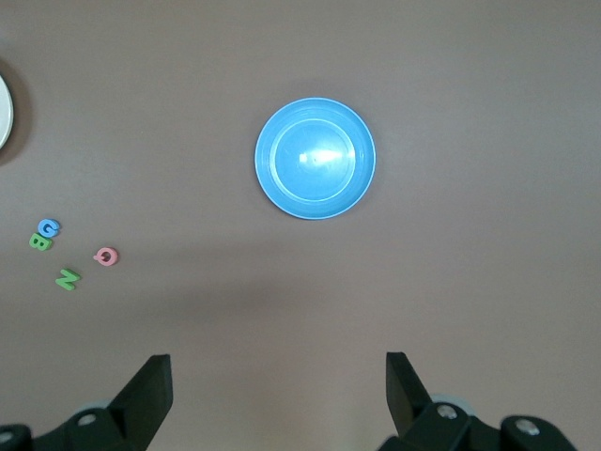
Exceeds 15 in in width: the blue plate?
=> no
What's the depth of the blue plate in this frame?
=> about 24.2 in
